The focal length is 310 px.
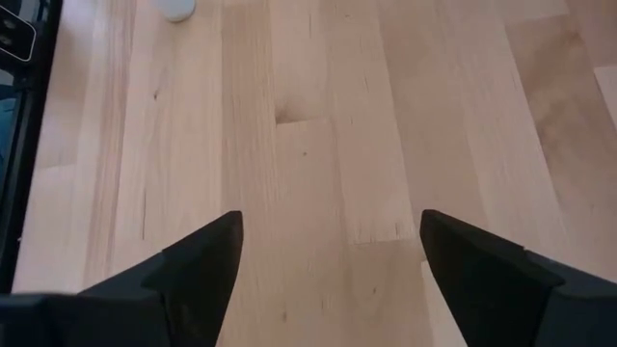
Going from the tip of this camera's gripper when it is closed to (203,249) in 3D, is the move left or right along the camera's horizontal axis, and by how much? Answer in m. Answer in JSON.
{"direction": "left", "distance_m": 0.035}

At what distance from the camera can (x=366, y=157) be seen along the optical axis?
0.772 ft

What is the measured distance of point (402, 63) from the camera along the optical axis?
0.824ft

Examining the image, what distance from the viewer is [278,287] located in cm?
22.1

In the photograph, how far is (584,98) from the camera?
0.220 metres

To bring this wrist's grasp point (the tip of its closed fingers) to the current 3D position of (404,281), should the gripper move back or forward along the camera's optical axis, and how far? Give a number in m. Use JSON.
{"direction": "forward", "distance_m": 0.099}

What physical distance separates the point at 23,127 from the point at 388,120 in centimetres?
33.7

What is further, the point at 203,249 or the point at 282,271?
the point at 282,271

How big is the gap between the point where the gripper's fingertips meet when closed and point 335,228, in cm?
11.8

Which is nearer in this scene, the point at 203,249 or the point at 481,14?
the point at 203,249

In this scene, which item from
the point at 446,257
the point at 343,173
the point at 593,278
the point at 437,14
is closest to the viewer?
the point at 593,278

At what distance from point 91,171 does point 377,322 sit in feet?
0.870

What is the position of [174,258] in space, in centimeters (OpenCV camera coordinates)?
(-2.9, 1.8, 7.0)

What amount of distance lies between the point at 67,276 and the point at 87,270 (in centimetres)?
1.9

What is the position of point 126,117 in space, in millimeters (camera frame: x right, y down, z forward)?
(-163, -53, 283)

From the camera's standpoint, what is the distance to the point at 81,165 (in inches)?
10.94

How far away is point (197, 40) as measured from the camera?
292 mm

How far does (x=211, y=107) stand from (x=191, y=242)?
0.212 m

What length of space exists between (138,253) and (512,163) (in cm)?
28.5

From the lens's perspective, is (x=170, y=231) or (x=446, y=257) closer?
(x=446, y=257)

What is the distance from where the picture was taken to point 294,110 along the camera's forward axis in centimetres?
25.6

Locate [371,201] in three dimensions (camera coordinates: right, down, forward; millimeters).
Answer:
(46, 19, 226)

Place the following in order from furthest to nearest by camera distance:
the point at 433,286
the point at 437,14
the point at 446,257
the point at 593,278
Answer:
1. the point at 437,14
2. the point at 433,286
3. the point at 446,257
4. the point at 593,278

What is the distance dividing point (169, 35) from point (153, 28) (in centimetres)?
2.1

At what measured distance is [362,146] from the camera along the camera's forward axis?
238 millimetres

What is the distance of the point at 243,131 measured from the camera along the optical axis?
10.18 inches

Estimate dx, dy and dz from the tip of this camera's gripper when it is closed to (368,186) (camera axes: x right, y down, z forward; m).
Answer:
(0.034, -0.010, 0.120)
